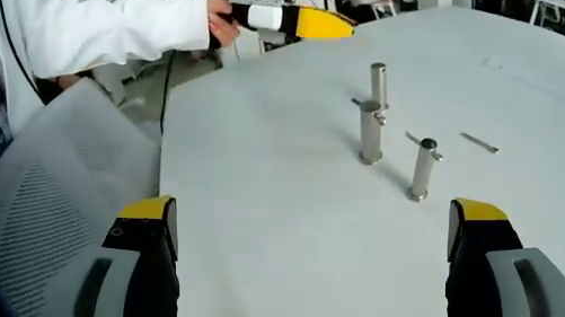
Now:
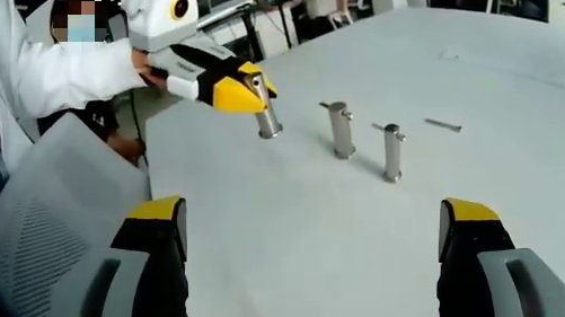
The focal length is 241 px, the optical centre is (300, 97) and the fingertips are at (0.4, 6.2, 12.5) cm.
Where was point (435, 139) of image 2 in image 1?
[469, 157]
